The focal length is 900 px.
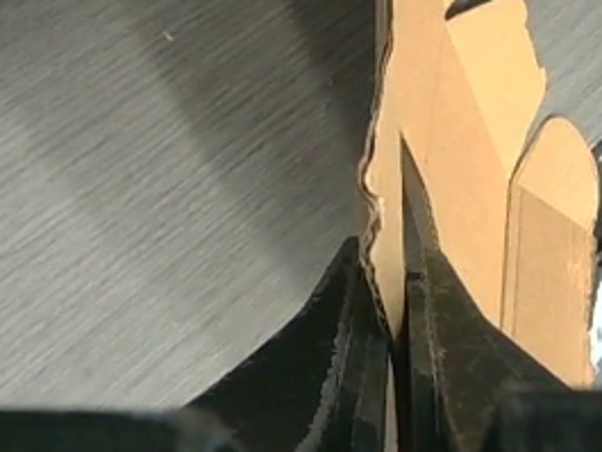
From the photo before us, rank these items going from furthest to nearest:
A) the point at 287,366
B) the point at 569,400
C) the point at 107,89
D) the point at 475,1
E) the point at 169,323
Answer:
the point at 475,1
the point at 169,323
the point at 107,89
the point at 287,366
the point at 569,400

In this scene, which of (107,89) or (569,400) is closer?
(569,400)

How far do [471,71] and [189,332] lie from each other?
154 millimetres

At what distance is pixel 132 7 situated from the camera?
281 millimetres

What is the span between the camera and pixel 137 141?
29.7 cm

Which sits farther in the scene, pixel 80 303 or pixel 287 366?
pixel 80 303

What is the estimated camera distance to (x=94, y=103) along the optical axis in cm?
28.4

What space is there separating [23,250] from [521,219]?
201 mm

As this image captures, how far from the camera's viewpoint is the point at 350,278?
0.12 meters

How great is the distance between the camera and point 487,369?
86mm

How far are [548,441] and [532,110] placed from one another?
0.39 m

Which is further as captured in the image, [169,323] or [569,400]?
[169,323]

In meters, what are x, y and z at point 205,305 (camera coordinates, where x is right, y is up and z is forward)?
(-0.034, -0.028, 0.335)

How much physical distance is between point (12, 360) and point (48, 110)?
8.0 cm

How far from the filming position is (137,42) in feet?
0.94

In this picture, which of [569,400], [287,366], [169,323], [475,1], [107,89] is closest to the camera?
[569,400]

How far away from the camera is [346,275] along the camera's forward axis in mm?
119

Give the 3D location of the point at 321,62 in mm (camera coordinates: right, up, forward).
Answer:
(8, 61, 330)

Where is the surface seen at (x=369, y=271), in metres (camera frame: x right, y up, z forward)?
(0.009, -0.006, 0.119)

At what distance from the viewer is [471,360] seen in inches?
3.48

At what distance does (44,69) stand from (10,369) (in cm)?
9.5

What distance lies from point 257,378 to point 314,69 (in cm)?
25.3

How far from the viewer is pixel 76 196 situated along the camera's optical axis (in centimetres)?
29.1
